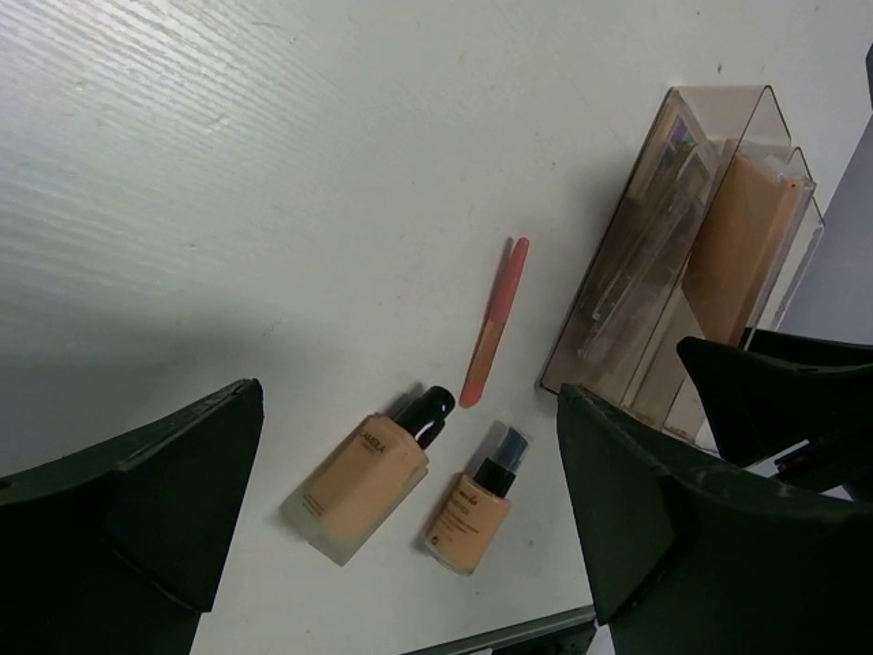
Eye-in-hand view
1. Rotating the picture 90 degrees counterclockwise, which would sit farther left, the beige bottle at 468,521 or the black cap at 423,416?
the black cap
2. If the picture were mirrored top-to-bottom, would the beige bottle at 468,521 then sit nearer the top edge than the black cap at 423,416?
yes
